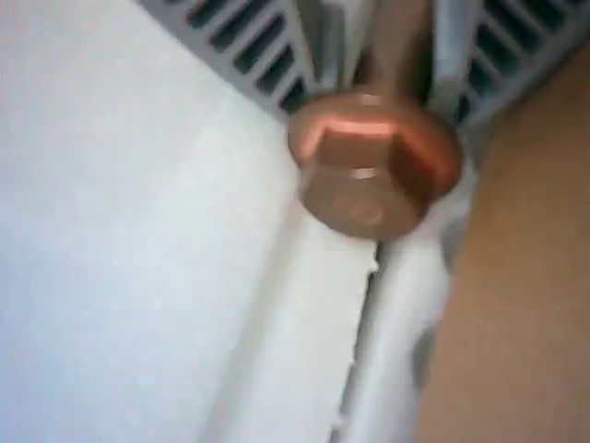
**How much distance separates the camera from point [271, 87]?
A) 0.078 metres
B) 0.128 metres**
A

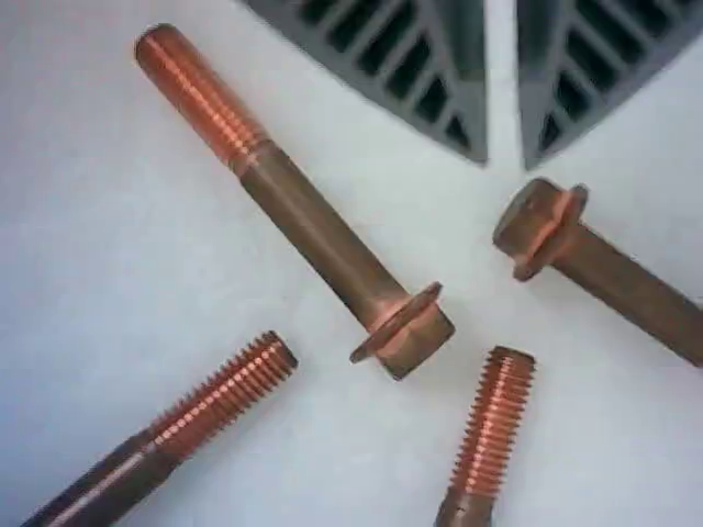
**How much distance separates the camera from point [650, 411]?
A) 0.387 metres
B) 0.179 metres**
B

